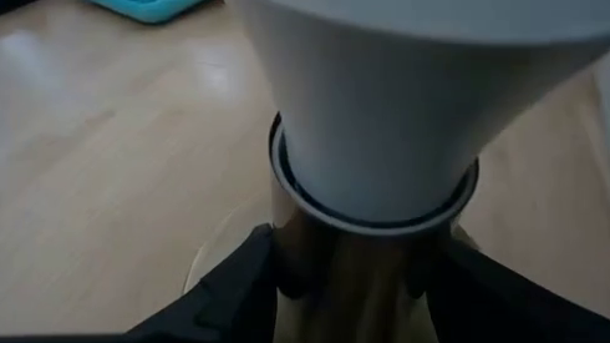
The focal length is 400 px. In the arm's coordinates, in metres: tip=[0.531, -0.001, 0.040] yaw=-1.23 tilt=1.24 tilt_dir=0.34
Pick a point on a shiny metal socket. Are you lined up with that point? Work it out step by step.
Shiny metal socket: pixel (347, 287)
Where the gripper would land if lowered straight down: (342, 327)
Gap right in the image ≈ -0.004 m
Gap up in the image ≈ -0.023 m (measured in the arm's xy plane; from this camera angle, the point appears above the landing spot)
Image right, in the arm's axes = (cos(yaw), sin(yaw)) = (cos(-1.23), sin(-1.23)) = (0.334, -0.942)
Image up, in the arm's axes = (-sin(yaw), cos(yaw)) = (0.942, 0.334)
Move = gap right × image right + gap up × image up = -0.004 × (0.334, -0.942) + (-0.023) × (0.942, 0.334) = (-0.023, -0.004) m
New position = tip + move = (0.531, -0.001) + (-0.023, -0.004) = (0.508, -0.005) m
Length of the move = √((-0.023)² + (-0.004)²) = 0.023 m
Lined up (within 0.02 m)? 0.023 ≥ 0.02, so no
